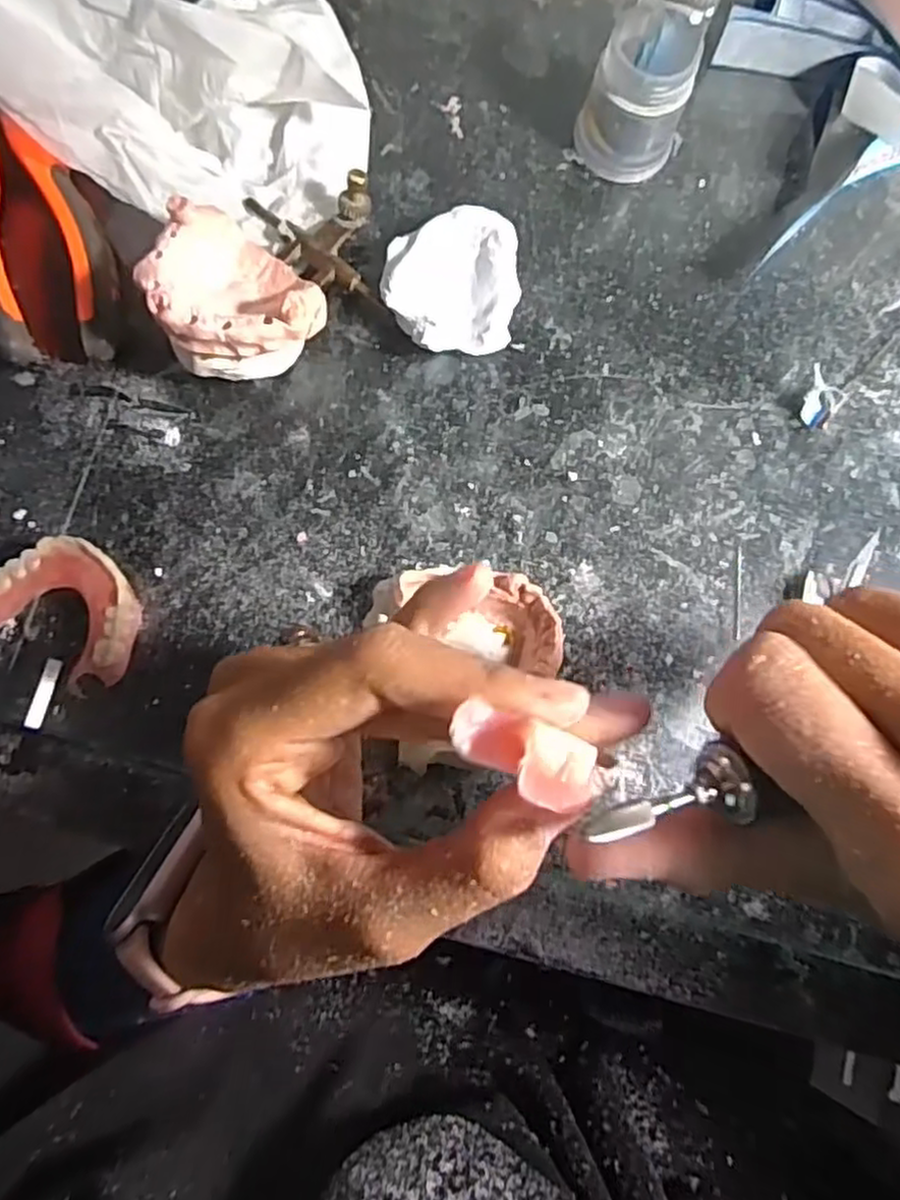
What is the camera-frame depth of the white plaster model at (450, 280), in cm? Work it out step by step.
Edge pixels: (465, 204), (465, 355)
True span across the line of sight ≈ 6.4 cm
Span in pixels = 355 - 204 = 151 px
Focal length ≈ 720 px
Depth = focal length · true span / span in pixels = 720 · 6.4 / 151 = 30.5 cm
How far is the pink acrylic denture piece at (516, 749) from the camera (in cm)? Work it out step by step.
Edge pixels: (450, 724), (601, 791)
True span across the line of sight ≈ 3.1 cm
Span in pixels = √((601 - 450)² + (791 - 724)²) = 165 px
Depth = focal length · true span / span in pixels = 720 · 3.1 / 165 = 13.5 cm
